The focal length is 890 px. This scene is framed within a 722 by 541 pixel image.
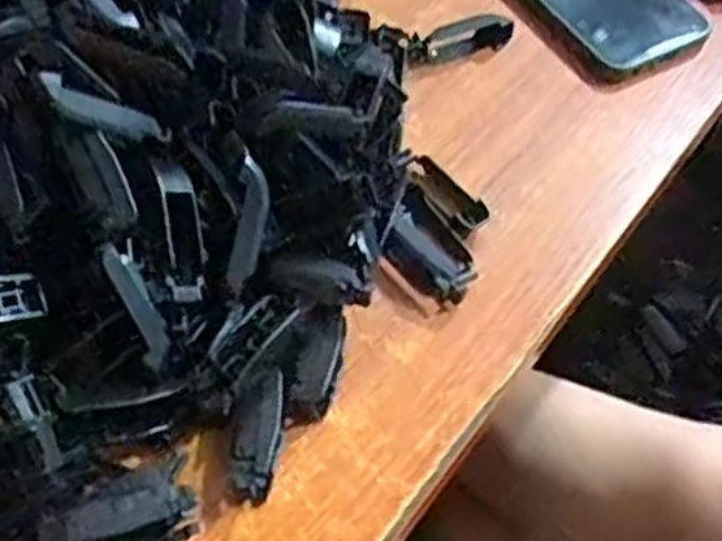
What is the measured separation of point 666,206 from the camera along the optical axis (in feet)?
2.668

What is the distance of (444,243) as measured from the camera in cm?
38.9

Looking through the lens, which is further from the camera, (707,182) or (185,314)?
(707,182)

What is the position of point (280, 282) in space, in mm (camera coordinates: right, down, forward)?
(-31, 5, 344)

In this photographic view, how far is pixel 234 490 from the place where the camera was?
1.068 feet

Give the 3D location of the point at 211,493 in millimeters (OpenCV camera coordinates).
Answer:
(-54, 81, 324)

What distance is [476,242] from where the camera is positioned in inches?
15.76

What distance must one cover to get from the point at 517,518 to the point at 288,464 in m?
0.223

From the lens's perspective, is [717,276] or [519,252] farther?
[717,276]

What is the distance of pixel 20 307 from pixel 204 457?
8.4 cm

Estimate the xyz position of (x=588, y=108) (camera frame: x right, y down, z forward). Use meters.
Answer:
(0.118, -0.084, 0.456)

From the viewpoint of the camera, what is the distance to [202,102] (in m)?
0.352

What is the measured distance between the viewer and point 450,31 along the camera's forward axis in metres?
0.469

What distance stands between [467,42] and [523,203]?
10.8 cm

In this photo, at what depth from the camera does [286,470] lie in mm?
334

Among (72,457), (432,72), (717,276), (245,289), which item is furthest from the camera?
(717,276)

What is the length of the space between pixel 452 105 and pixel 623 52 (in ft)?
0.333

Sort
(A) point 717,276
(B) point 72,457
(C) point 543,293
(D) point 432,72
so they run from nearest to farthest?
(B) point 72,457 → (C) point 543,293 → (D) point 432,72 → (A) point 717,276

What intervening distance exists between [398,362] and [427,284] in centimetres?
3.9

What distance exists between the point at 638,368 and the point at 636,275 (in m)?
0.085

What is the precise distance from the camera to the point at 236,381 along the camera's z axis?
333 mm

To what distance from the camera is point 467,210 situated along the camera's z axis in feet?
1.301
